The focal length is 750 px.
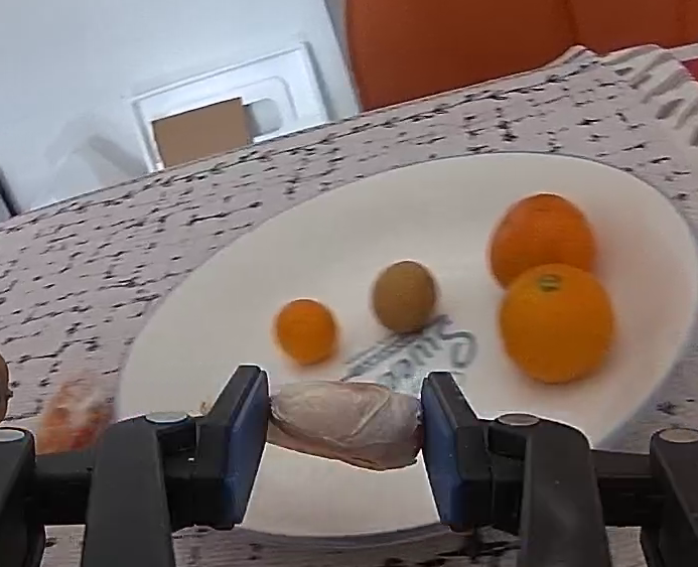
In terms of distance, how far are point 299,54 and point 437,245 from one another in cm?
146.0

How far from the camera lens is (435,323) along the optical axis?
11.28 inches

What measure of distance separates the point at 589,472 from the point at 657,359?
0.408ft

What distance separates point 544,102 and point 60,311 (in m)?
0.306

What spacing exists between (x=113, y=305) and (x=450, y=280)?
187mm

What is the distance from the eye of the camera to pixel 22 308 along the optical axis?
1.381 feet

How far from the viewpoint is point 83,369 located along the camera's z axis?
0.342 m

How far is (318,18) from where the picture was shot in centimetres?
164.8

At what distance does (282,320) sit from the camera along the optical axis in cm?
28.3

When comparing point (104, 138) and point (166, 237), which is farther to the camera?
point (104, 138)

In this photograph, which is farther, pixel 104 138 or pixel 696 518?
pixel 104 138

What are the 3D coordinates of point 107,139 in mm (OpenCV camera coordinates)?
(-624, -363, 1845)

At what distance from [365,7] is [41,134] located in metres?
1.442

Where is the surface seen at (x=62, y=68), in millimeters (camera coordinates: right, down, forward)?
(-727, -530, 1752)

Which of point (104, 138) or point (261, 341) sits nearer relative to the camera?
point (261, 341)

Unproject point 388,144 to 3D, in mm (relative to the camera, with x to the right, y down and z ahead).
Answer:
(24, -84, 451)

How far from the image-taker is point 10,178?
1921 millimetres

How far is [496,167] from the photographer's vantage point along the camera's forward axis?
31.2 cm

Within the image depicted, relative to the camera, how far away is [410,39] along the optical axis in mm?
683

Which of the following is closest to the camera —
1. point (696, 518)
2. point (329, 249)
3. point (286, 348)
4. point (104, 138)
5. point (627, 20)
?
point (696, 518)

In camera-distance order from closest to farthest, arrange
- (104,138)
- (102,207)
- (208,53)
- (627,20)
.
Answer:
1. (102,207)
2. (627,20)
3. (208,53)
4. (104,138)

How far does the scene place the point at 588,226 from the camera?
0.843ft

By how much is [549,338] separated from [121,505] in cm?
17.4
